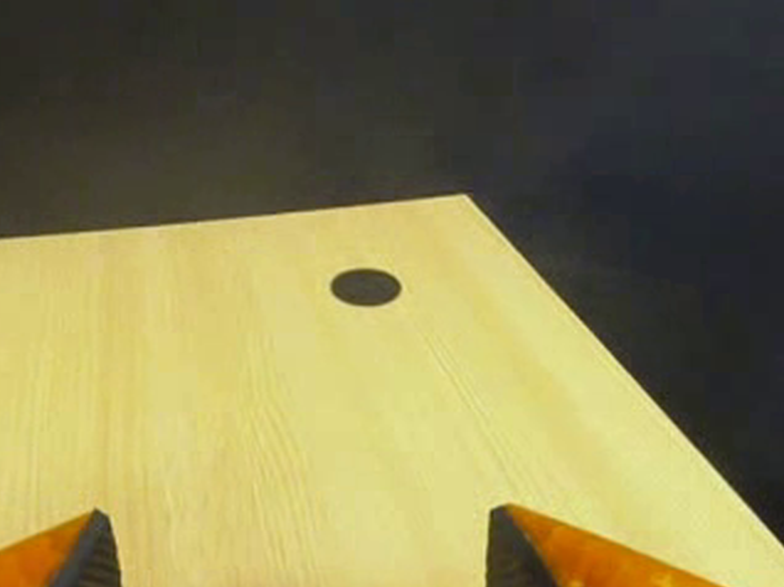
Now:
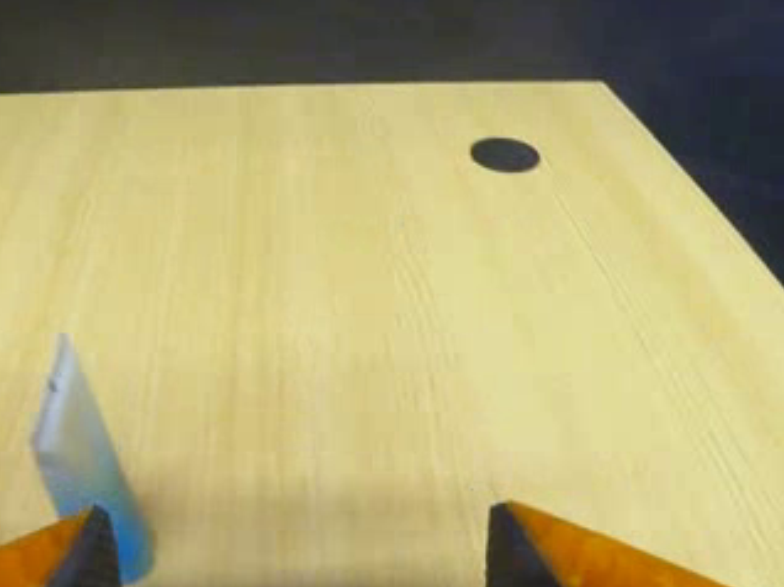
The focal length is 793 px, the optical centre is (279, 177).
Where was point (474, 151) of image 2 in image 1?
[335, 286]
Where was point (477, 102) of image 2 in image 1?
[336, 232]
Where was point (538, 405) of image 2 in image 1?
[409, 548]
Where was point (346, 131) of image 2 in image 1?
[206, 270]
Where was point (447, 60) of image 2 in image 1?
[305, 190]
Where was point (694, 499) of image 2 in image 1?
out of view
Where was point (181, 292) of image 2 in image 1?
[51, 456]
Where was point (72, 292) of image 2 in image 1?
out of view
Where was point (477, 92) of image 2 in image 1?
[336, 221]
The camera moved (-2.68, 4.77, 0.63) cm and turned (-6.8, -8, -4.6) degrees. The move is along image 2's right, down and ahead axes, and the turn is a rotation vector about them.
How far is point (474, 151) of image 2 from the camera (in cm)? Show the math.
Match in image 1: (335, 286)
Lens distortion: too large to triangulate
Depth by eye ≈ 57.8 cm
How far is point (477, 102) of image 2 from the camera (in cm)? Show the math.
Match in image 1: (336, 232)
Lens distortion: too large to triangulate
Depth by eye ≈ 65.0 cm
